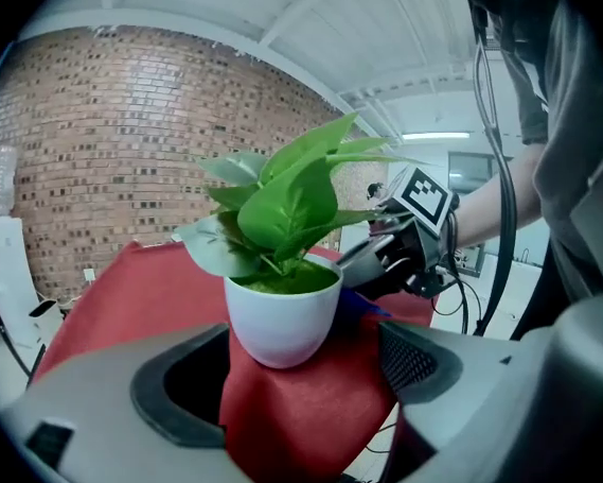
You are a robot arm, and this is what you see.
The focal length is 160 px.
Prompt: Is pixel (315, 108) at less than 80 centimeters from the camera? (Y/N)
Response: N

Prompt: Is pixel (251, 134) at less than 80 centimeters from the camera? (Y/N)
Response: N

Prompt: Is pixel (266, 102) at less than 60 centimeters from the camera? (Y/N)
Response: N

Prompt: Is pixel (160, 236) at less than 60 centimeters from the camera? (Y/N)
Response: N

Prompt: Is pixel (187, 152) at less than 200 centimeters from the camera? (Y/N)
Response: Y

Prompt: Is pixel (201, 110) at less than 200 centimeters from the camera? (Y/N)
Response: Y

